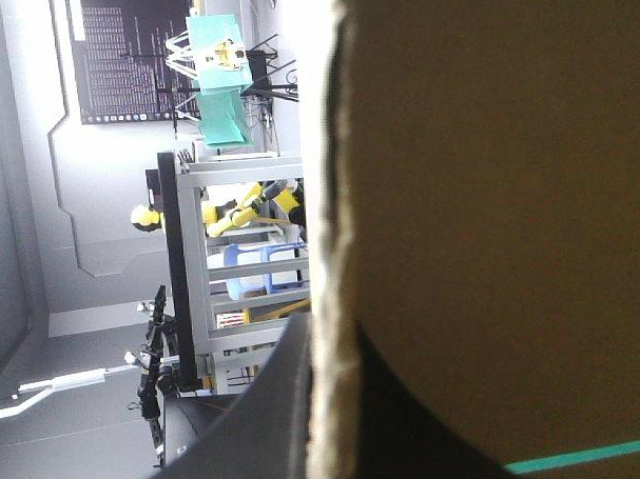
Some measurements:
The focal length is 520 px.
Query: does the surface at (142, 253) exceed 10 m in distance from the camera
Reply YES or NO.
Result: NO
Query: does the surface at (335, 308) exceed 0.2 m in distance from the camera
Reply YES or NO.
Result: NO
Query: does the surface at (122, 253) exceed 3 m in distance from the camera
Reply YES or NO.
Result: YES
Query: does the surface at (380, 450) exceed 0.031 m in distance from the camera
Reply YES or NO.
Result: YES
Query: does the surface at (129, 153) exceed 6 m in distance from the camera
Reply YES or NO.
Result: NO
